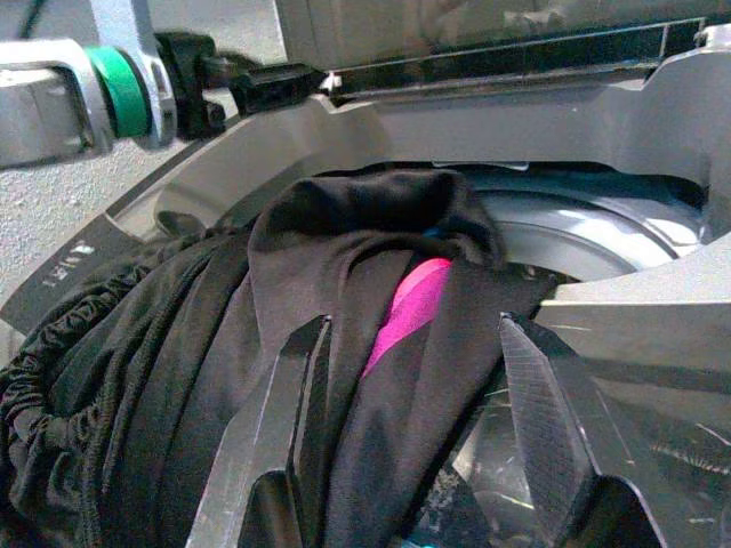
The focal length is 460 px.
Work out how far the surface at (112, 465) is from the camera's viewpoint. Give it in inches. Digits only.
6.6
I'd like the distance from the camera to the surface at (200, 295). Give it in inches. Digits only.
7.6
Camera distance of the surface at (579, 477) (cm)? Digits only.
6.8
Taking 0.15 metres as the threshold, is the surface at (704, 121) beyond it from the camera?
yep
